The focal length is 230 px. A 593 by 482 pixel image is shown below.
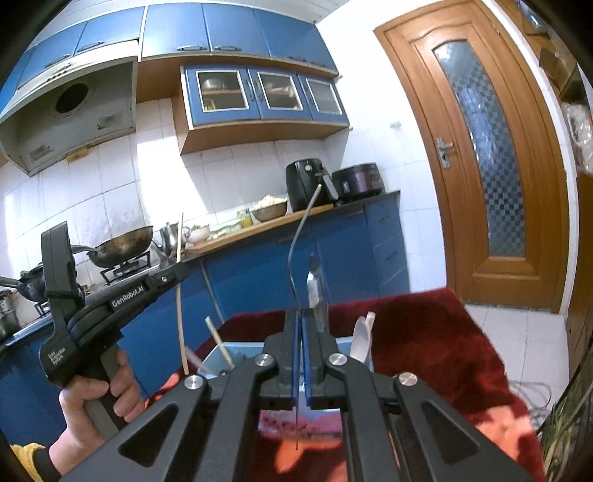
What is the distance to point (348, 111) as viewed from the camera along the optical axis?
1355 millimetres

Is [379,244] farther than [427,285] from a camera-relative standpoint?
No

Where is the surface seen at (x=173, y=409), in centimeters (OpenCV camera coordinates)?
(-4.0, 5.0, 5.4)

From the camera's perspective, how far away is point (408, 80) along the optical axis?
0.94m

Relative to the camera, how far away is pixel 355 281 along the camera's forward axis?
1.12 meters

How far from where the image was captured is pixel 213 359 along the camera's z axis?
0.25 m

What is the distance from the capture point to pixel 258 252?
0.80 metres

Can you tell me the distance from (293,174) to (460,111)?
1053 mm

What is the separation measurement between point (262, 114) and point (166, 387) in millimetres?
1188

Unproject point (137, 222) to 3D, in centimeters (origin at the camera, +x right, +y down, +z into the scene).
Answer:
(-81.3, -17.9, 94.0)

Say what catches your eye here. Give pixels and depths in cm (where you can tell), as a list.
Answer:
- white spoon (362,337): 19.3 cm
- red flowered cloth (426,334): 31.2 cm
- light blue utensil caddy (245,348): 26.2 cm
- metal fork (291,263)

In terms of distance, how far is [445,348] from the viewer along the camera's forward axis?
0.855ft

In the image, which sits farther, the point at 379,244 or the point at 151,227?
the point at 379,244

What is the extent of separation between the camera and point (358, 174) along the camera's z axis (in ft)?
4.17

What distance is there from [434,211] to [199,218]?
1.38m

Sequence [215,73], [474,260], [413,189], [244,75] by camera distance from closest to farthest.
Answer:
[215,73], [244,75], [474,260], [413,189]

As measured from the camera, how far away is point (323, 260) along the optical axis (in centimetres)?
98.8

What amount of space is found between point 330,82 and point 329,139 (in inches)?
18.28
